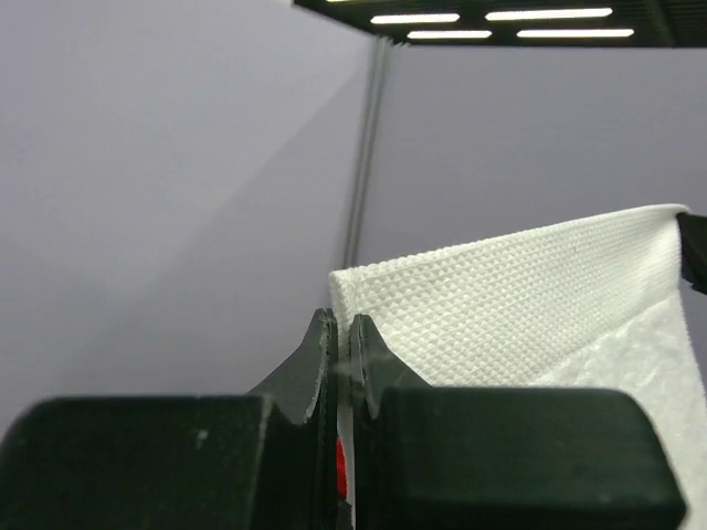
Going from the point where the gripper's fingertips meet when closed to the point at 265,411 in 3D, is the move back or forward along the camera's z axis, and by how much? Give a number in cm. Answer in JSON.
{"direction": "back", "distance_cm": 11.6}

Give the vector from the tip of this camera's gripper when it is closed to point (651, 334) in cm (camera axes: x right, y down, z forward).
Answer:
(21.4, 2.9, 15.6)

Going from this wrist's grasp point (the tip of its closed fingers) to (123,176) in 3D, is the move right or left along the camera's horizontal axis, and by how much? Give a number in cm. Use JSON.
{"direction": "left", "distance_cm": 37.3}

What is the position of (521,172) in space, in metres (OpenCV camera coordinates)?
(0.356, -0.202, 0.920)

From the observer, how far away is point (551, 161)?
0.888 metres

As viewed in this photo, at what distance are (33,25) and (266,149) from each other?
0.420 m

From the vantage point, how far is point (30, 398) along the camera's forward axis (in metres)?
0.678

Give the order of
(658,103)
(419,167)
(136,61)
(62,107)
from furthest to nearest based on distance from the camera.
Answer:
1. (419,167)
2. (658,103)
3. (136,61)
4. (62,107)

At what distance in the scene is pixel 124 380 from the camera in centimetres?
79.3

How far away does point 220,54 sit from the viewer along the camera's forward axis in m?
0.772

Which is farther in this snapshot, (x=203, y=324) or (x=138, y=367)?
(x=203, y=324)

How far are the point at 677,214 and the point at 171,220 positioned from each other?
0.739 m

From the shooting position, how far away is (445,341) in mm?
176

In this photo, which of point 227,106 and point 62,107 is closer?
point 62,107

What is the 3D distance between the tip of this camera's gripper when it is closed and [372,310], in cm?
1.1

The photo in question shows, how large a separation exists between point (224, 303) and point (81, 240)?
12.43 inches

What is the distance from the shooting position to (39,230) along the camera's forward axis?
2.065 ft

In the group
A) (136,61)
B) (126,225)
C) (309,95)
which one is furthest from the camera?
(309,95)

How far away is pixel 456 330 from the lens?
0.181 metres

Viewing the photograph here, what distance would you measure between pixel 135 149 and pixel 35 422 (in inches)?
30.62

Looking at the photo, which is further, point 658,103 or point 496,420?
point 658,103

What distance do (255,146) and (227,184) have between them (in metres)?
0.101

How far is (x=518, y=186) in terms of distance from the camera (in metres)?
0.925

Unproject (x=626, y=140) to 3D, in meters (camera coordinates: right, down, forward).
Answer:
(0.519, -0.242, 0.818)

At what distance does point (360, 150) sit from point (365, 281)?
3.368 feet

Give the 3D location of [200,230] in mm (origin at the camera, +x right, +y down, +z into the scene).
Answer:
(-297, -72, 835)

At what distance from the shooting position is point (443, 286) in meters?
0.180
